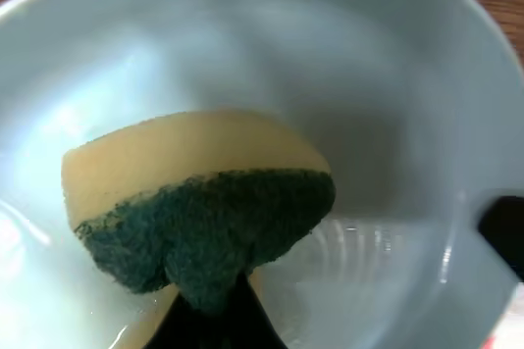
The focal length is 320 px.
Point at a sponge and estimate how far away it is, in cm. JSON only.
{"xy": [160, 215], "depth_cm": 8.0}
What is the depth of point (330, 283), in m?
0.12
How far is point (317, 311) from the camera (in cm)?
11.8
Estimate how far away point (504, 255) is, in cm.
10.1
